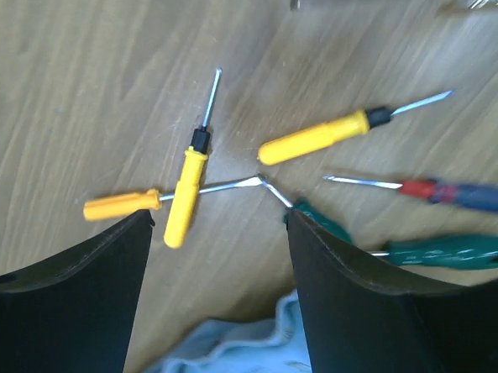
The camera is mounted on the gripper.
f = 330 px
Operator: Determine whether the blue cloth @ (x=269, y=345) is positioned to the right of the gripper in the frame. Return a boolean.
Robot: True
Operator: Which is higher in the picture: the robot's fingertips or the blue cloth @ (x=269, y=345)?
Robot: The robot's fingertips.
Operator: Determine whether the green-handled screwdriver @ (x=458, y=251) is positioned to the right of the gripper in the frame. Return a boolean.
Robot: True
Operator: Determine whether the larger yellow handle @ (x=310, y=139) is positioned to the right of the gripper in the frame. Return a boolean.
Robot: True
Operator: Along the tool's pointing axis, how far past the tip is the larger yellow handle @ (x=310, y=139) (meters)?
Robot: Around 0.093 meters.
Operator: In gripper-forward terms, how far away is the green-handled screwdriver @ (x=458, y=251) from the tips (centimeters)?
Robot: Around 3.1 centimeters.
